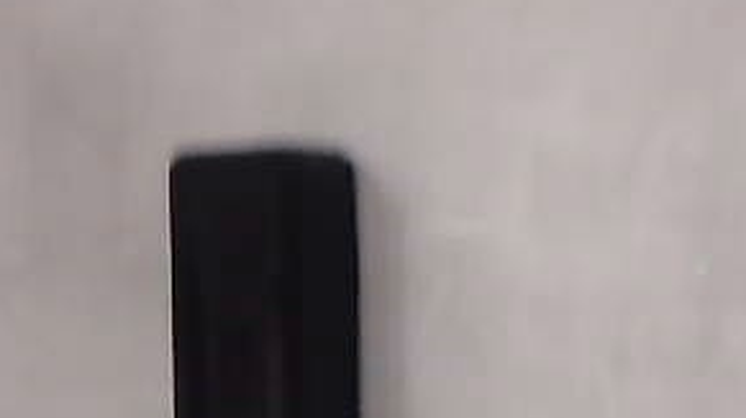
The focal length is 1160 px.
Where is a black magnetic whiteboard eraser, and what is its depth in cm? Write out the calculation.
Pixel: (265, 242)
Edge pixels: (175, 368), (357, 365)
Span in the image = sqrt((357 - 175)^2 + (368 - 365)^2) = 182 px
True span ≈ 5.3 cm
Distance from the camera = focal length * true span / span in the image = 1160 * 5.3 / 182 = 33.8 cm
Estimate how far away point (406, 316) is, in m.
0.339
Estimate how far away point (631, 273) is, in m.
0.301
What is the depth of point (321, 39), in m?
0.343
